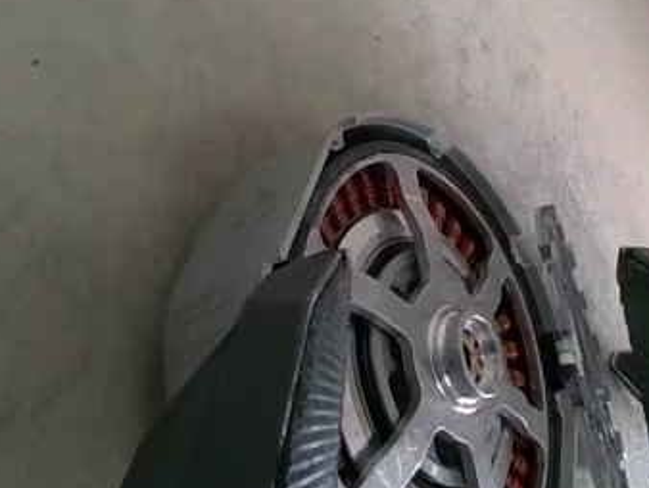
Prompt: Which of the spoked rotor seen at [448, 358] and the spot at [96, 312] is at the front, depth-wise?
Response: the spot at [96, 312]

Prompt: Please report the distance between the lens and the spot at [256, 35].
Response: 15.5 centimetres

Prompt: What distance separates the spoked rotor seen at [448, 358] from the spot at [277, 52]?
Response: 7.2 centimetres

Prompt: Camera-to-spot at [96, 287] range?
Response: 10.8 centimetres

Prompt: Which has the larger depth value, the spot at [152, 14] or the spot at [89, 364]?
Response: the spot at [152, 14]

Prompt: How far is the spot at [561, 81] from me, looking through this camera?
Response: 31.5 centimetres

